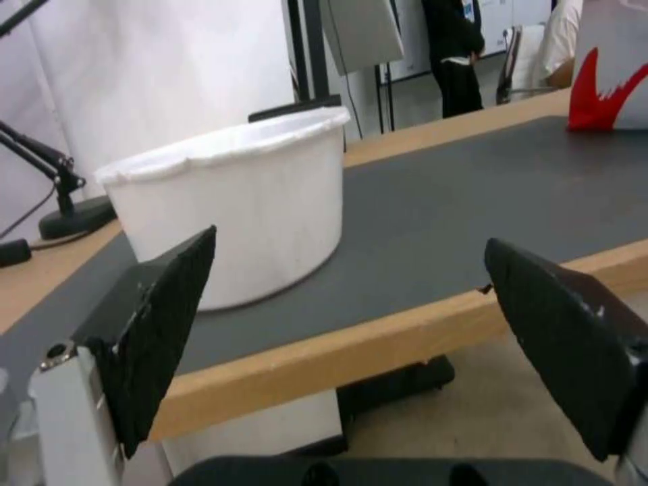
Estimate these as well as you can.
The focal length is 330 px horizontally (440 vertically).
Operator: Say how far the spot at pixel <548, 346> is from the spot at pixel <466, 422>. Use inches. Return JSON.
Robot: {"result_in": 44.9}
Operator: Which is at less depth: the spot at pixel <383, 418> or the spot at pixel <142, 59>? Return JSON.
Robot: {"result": "spot at pixel <142, 59>"}
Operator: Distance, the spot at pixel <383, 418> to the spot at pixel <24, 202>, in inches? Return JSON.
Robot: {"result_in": 43.9}
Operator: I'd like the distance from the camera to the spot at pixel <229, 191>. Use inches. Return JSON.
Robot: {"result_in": 8.9}
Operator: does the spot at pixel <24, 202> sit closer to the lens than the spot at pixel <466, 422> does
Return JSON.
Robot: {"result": true}
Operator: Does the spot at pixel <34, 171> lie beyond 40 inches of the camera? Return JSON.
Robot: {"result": false}
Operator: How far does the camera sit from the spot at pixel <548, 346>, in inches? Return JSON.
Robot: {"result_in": 3.5}
